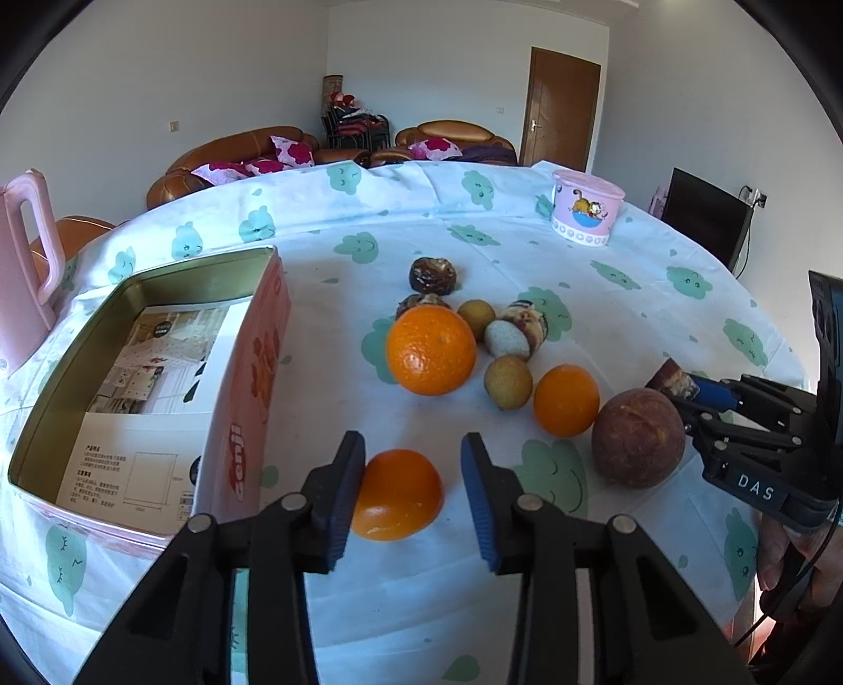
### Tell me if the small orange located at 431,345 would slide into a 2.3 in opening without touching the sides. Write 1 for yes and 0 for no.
1

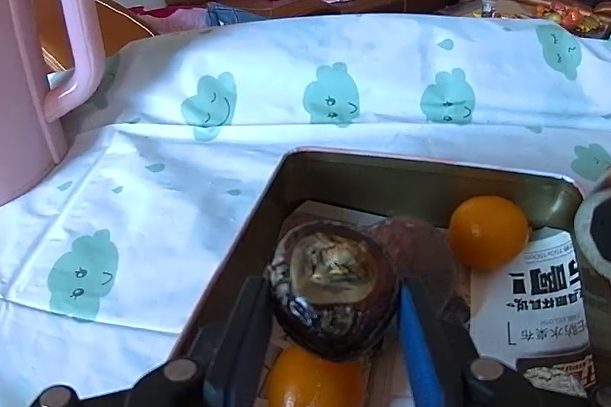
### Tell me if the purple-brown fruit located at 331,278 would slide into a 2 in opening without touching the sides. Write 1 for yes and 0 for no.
1

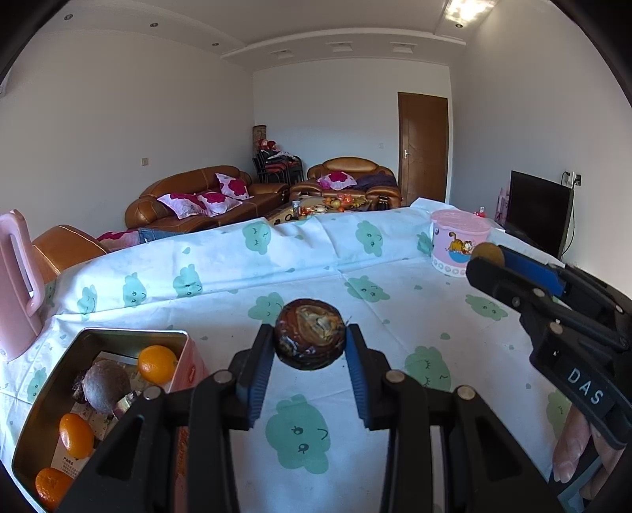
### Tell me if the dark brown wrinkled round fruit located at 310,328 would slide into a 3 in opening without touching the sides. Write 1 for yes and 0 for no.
1

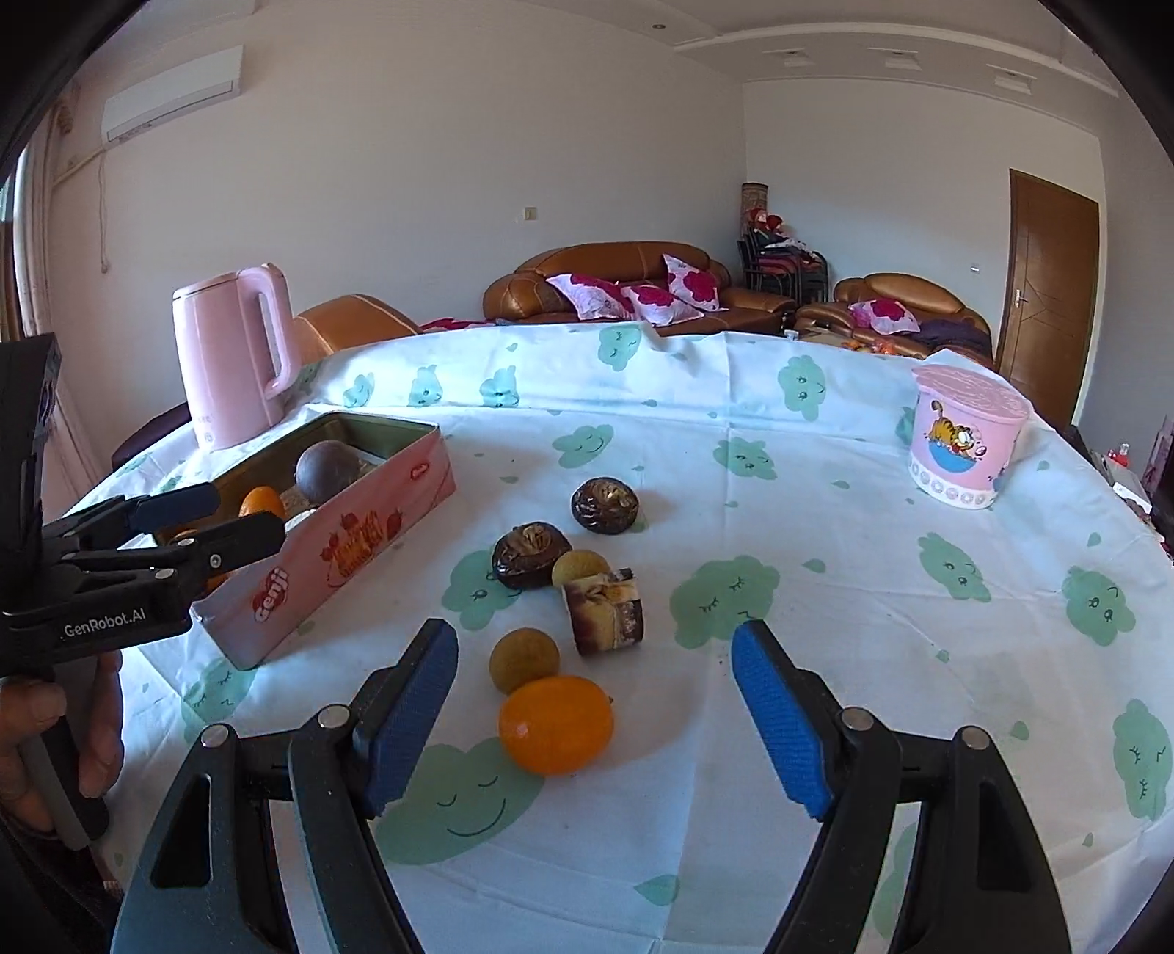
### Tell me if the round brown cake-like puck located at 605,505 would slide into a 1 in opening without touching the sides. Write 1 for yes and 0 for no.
0

